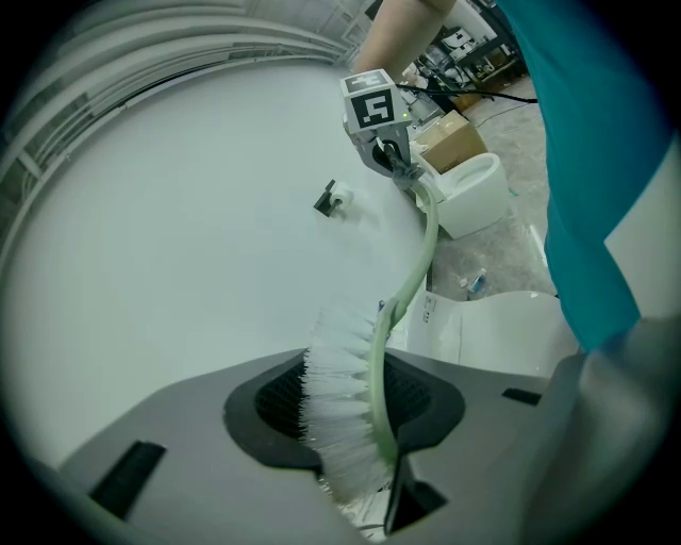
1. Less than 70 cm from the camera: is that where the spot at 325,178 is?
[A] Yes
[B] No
B
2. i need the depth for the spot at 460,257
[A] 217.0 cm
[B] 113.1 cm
B
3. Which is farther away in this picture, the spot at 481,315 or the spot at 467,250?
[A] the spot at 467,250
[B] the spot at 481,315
A
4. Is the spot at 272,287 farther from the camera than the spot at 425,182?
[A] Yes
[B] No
B
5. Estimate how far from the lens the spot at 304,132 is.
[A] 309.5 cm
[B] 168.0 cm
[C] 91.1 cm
C
